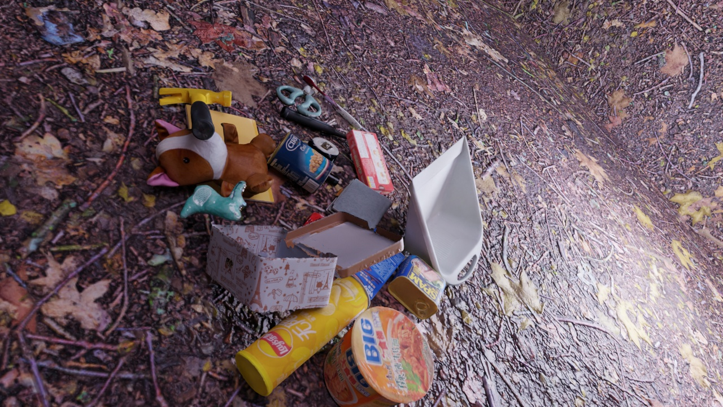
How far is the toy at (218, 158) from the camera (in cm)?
85.1
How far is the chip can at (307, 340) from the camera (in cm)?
76.7
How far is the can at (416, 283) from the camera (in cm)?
101.3
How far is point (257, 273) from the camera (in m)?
0.754
